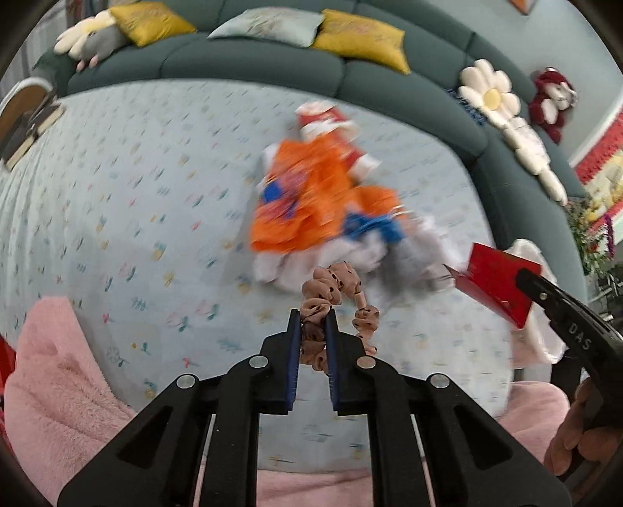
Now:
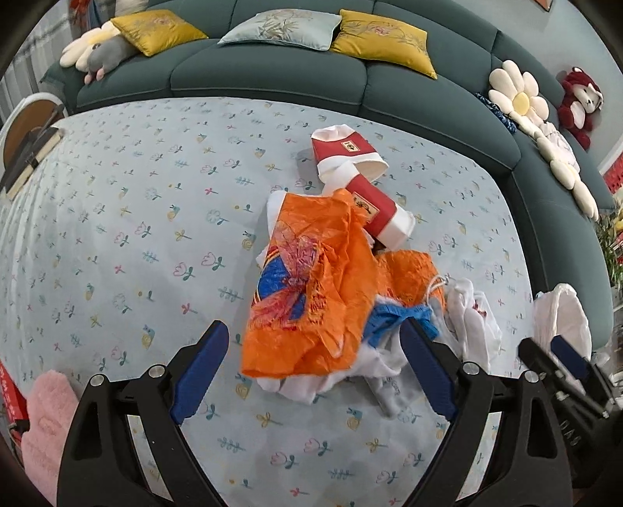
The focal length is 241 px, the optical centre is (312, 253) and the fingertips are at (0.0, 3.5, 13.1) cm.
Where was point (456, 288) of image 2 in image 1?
[417, 219]
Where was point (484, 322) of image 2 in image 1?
[444, 244]
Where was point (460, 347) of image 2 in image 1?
[424, 260]
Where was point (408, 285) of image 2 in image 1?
[376, 211]
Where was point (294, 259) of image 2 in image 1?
[288, 180]
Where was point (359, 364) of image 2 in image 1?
[341, 251]
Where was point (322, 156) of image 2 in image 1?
[306, 123]
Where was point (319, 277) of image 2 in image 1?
[308, 185]
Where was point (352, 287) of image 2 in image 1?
[332, 190]
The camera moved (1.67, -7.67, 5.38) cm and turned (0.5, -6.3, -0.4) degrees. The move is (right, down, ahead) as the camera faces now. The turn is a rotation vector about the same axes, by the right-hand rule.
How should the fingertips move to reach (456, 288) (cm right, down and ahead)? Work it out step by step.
Same point in image 1: (417, 219)
Lens distortion: too large to triangulate
Estimated depth ≈ 21.8 cm
Right of the camera ≈ 15.0 cm
Down from the camera ≈ 3.7 cm
Offset = (right, down, depth) - fingertips = (15.0, 3.7, 21.8) - (0.0, 3.5, 13.1) = (15.0, 0.2, 8.7) cm
Between the fingers? no
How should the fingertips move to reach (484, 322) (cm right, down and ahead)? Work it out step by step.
Same point in image 1: (444, 244)
Lens distortion: too large to triangulate
Estimated depth ≈ 19.9 cm
Right of the camera ≈ 18.2 cm
Down from the camera ≈ 7.3 cm
Offset = (right, down, depth) - fingertips = (18.2, 7.3, 19.9) - (0.0, 3.5, 13.1) = (18.2, 3.8, 6.8) cm
Between the fingers? no
